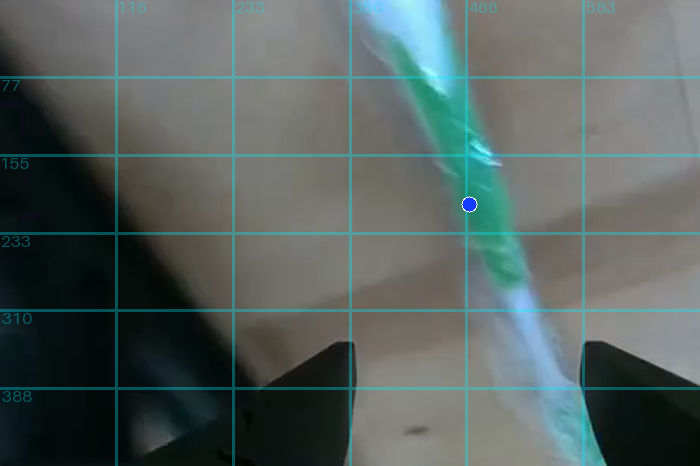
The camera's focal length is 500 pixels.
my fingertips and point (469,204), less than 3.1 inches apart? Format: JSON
{"value": true}

